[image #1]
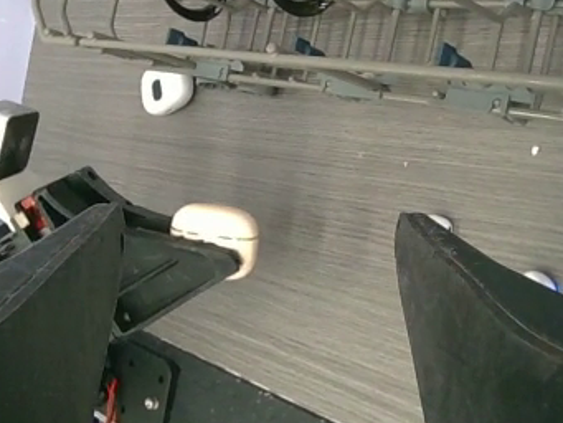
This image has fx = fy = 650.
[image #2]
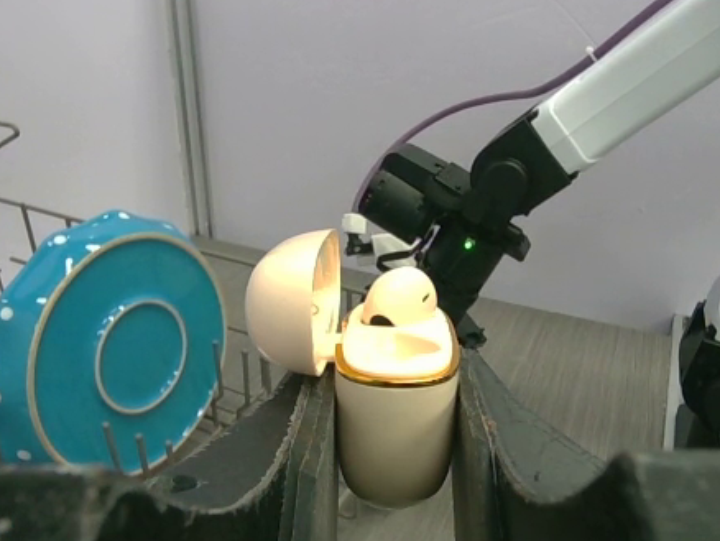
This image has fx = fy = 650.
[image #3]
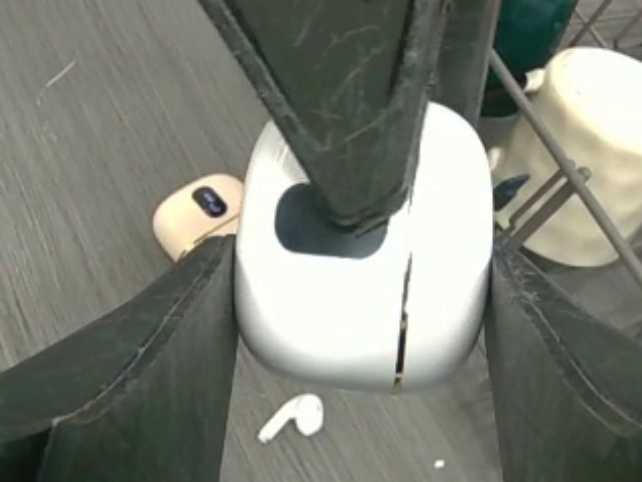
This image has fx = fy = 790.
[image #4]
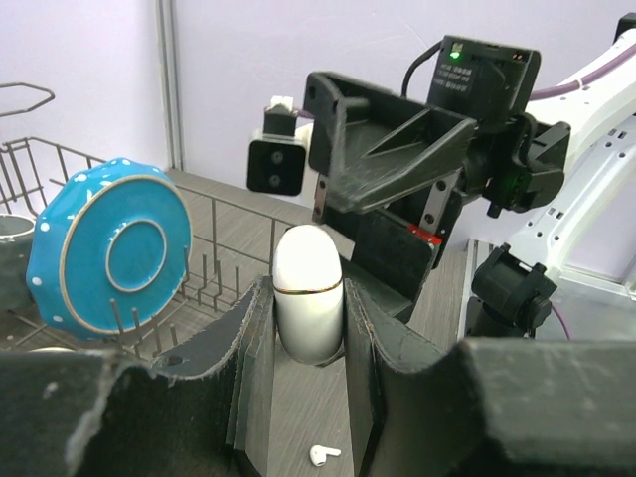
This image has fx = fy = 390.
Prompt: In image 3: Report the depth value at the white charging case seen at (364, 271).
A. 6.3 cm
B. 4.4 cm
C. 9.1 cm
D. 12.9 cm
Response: D.

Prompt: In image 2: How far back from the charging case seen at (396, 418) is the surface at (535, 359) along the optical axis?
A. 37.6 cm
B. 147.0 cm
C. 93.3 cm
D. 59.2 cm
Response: D.

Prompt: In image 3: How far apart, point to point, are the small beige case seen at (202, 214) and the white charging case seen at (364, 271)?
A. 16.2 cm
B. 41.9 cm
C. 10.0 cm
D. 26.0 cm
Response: D.

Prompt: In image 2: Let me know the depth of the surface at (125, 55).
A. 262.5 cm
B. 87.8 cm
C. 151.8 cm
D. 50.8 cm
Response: B.

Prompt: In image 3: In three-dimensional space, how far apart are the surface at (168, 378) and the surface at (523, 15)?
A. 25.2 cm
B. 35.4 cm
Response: B.

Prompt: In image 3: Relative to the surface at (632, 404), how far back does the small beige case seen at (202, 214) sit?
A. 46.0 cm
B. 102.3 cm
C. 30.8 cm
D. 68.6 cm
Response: C.

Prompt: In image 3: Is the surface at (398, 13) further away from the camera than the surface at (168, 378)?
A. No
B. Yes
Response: B.

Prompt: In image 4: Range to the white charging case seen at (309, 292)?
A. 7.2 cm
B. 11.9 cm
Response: B.

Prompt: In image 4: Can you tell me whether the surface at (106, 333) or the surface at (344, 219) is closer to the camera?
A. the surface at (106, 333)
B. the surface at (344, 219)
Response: B.

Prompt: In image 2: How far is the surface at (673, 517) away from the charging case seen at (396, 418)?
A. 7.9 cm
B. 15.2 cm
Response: A.

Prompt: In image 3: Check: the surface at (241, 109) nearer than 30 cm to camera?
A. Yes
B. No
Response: B.

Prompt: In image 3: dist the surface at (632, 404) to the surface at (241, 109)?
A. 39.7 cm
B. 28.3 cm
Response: A.

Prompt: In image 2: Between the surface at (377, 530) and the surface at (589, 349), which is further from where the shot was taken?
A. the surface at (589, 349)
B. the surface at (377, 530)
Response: A.

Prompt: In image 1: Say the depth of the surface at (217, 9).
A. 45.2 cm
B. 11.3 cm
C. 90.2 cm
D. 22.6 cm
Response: A.

